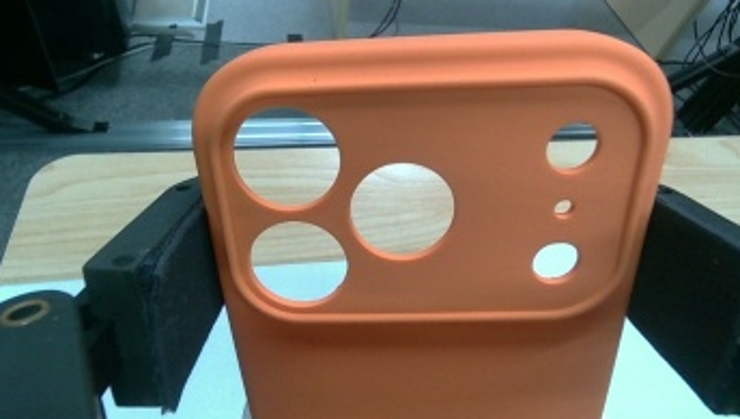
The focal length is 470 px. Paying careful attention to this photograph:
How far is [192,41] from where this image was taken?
1403 mm

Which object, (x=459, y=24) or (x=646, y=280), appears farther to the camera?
(x=459, y=24)

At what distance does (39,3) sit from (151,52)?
0.311 m

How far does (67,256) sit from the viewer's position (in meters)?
0.259

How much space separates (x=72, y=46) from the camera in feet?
3.929

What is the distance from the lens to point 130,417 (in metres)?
0.206

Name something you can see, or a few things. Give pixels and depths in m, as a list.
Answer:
- phone case (427,291): 0.079 m

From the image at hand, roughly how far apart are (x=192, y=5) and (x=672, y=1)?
1604mm

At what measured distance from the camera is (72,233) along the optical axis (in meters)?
0.267

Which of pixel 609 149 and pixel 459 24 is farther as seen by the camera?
pixel 459 24

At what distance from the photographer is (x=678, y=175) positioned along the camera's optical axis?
0.366 m

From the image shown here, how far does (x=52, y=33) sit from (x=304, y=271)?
49.93 inches

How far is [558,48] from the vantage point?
6.4cm

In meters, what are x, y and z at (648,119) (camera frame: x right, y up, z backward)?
(0.040, 0.013, -0.066)

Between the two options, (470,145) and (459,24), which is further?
(459,24)

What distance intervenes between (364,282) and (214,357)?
0.175 metres

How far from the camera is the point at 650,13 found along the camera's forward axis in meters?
1.645

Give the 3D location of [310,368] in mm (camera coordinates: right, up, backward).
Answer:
(-11, -29, -85)
